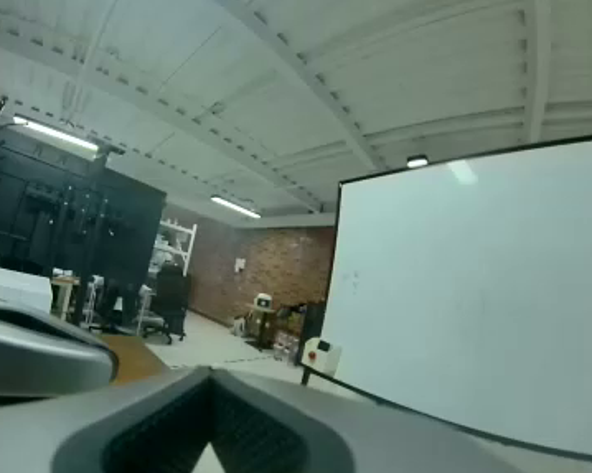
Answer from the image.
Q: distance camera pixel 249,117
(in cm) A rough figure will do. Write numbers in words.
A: two hundred fifty-five centimetres
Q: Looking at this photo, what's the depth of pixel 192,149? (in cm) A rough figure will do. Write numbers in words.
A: three hundred twenty-one centimetres
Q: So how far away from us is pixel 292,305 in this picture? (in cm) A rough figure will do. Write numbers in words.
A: four hundred twenty-eight centimetres
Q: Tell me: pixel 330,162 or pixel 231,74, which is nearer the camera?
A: pixel 231,74
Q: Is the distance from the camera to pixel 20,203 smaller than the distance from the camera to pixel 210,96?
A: yes
